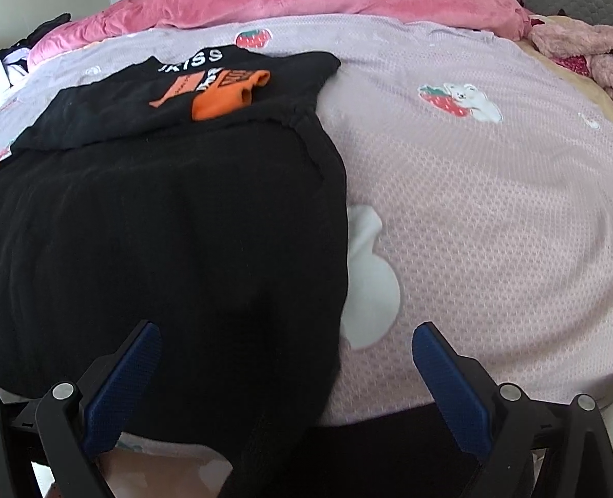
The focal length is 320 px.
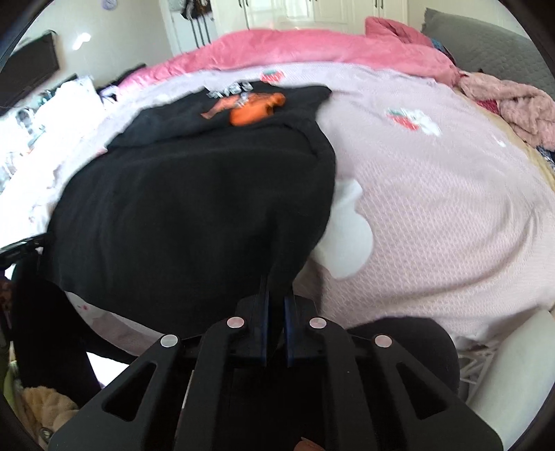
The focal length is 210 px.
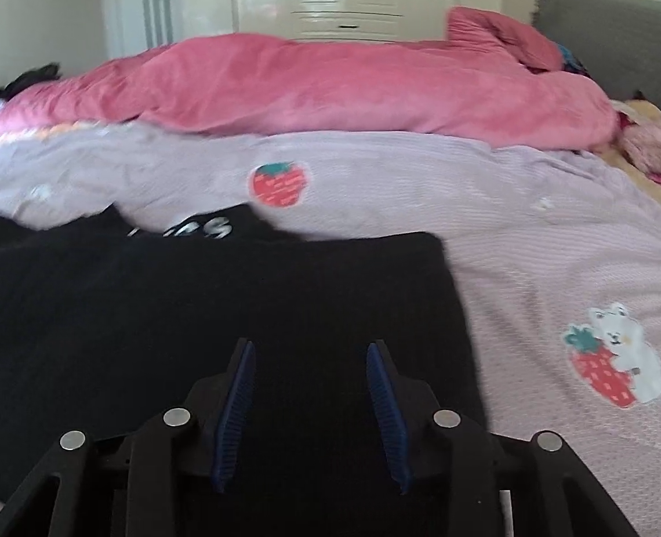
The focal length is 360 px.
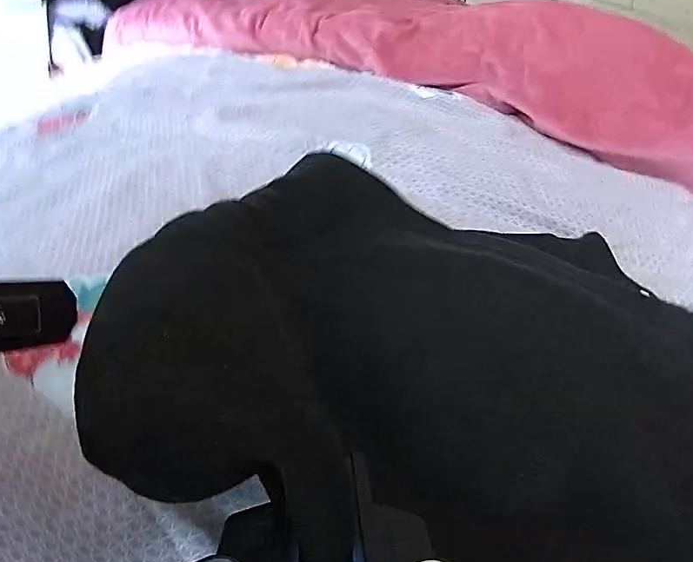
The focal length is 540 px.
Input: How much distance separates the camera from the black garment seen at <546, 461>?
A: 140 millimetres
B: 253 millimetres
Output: A
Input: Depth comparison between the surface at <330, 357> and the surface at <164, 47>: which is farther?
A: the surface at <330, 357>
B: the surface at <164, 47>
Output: B
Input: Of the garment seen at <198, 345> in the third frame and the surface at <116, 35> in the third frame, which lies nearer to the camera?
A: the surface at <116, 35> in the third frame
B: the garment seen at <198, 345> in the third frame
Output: B
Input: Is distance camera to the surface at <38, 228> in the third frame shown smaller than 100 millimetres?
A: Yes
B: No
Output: B
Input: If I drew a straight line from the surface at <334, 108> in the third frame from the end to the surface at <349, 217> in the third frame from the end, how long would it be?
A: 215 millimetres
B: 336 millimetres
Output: A
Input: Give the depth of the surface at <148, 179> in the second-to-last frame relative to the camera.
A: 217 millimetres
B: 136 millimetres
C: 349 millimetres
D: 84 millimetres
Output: C
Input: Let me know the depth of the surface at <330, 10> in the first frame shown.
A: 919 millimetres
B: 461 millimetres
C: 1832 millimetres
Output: B
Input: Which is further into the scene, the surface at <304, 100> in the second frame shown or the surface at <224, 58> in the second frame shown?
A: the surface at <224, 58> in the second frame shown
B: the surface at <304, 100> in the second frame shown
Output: A
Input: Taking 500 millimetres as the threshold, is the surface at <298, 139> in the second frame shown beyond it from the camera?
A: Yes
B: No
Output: B
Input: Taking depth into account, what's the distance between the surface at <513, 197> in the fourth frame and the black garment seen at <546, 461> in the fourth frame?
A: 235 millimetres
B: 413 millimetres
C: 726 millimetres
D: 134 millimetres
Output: A
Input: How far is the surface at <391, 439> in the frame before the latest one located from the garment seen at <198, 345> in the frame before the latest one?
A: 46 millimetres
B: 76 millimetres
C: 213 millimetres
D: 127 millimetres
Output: D
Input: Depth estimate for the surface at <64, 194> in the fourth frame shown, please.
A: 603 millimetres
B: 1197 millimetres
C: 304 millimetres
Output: C
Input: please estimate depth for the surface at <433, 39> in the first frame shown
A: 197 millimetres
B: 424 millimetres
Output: B
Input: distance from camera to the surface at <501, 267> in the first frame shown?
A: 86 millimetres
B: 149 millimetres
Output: B
